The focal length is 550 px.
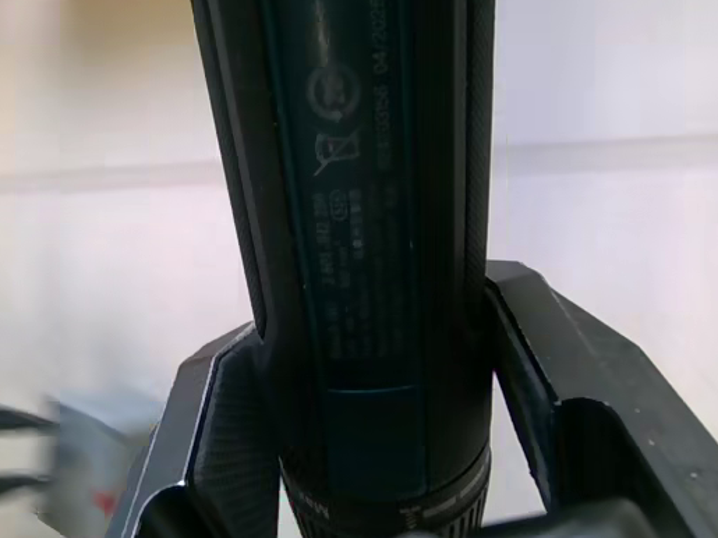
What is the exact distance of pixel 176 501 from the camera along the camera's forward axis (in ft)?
0.193

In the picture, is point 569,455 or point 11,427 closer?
point 569,455

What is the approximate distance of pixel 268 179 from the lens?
0.062 metres

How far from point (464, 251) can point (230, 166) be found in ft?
0.102

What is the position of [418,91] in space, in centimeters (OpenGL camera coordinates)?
(0.6, 1.9, -5.8)

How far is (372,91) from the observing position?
0.190ft

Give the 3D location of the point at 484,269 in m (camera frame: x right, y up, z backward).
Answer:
(0.017, 0.000, -0.075)

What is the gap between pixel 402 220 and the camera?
6.3cm

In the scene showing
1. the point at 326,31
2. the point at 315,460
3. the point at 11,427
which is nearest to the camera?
the point at 326,31

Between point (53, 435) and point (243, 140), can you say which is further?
point (53, 435)

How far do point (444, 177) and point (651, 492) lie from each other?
0.039 m

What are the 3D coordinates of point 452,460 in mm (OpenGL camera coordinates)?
(14, -29, -82)

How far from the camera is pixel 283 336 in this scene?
0.237 ft

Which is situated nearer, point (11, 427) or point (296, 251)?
point (296, 251)

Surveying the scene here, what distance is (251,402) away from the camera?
7.9 centimetres

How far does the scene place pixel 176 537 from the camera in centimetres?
5.9

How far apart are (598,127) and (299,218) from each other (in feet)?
0.651

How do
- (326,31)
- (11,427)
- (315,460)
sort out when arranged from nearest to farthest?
(326,31)
(315,460)
(11,427)

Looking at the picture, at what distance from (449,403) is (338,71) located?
0.047 metres

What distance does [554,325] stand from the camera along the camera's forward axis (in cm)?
6.8

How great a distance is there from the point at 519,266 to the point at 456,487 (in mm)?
36

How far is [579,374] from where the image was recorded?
2.44 inches

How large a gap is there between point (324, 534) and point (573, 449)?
0.150ft
